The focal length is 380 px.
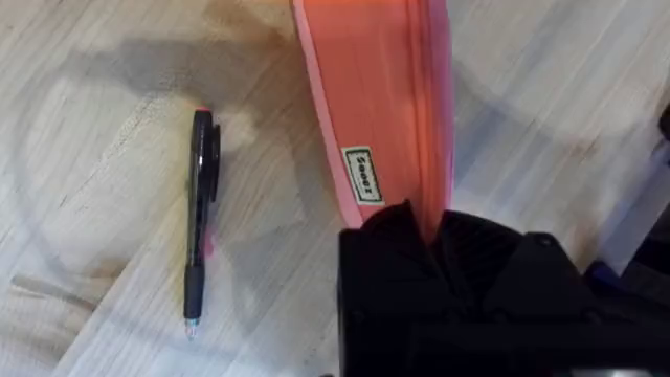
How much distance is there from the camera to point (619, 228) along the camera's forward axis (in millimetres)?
345

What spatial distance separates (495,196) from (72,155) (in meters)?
0.288

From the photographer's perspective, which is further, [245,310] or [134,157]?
[245,310]

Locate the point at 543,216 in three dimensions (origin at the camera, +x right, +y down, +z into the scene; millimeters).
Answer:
(176, 20, 317)

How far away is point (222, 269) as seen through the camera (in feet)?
0.810

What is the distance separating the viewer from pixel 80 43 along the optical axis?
0.207m

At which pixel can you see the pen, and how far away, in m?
(199, 225), 0.231 m

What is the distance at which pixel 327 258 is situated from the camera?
0.266 meters

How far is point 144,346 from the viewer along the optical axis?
0.240 metres

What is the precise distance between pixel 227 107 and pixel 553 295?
195 mm

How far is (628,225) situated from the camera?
1.139ft

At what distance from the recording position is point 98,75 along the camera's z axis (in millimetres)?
211

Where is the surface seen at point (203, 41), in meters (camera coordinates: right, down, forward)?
(-0.075, -0.088, 0.223)

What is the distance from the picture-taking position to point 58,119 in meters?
0.209

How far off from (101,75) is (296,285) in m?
0.173

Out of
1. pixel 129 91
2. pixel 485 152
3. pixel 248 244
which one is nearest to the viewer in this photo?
pixel 129 91

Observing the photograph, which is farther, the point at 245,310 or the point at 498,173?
the point at 498,173

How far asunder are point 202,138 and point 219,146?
0.042 feet
